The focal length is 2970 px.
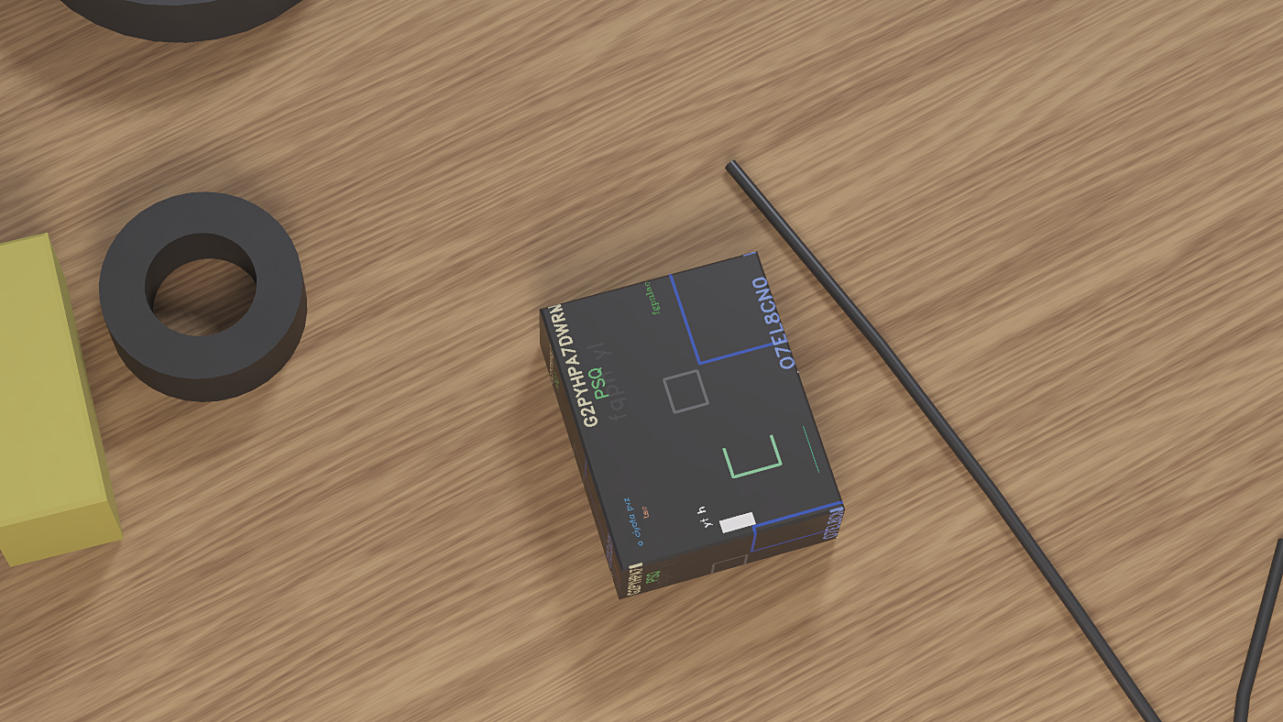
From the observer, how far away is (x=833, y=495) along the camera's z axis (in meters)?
0.823

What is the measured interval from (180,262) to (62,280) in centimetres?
3.6

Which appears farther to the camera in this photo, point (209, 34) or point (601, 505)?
point (209, 34)

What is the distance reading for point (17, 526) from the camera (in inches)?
31.78

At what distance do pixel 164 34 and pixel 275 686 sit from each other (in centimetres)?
20.5

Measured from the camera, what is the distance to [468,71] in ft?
2.944

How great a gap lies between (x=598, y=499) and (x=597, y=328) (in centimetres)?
5.1

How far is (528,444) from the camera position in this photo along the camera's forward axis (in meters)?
0.855

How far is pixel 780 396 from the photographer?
32.78 inches

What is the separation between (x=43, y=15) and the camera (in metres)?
0.900

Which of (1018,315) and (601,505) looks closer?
(601,505)

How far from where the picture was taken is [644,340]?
837 millimetres

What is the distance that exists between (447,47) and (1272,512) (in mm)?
282

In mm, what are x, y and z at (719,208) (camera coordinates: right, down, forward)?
(23, -45, 884)

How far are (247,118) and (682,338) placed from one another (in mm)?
154

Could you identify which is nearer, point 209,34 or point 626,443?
point 626,443

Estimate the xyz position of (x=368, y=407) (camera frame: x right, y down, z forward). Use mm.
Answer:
(-79, 13, 858)

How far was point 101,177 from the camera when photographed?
34.69 inches

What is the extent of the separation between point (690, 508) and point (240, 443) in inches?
5.28

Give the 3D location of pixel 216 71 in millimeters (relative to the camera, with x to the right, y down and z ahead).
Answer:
(-128, -87, 895)

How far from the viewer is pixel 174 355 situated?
33.12 inches
